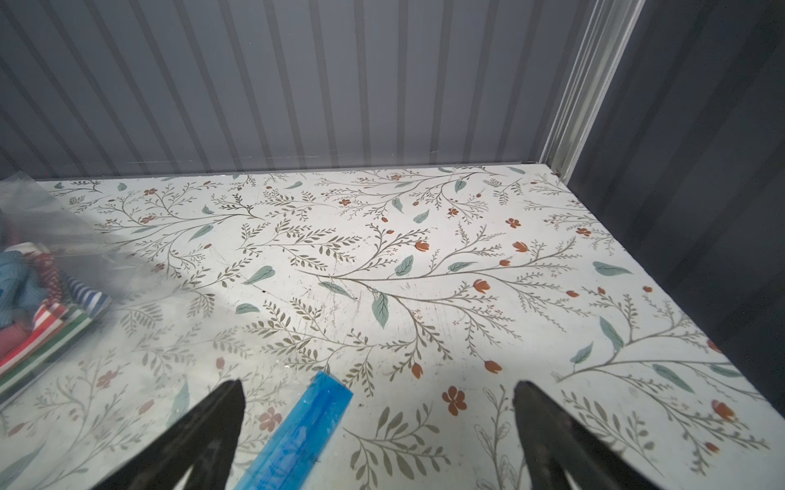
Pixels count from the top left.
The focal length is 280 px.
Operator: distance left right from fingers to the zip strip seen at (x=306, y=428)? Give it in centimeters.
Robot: left by 5.0
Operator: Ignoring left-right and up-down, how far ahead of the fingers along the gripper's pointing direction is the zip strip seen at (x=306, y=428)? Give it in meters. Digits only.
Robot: 0.047
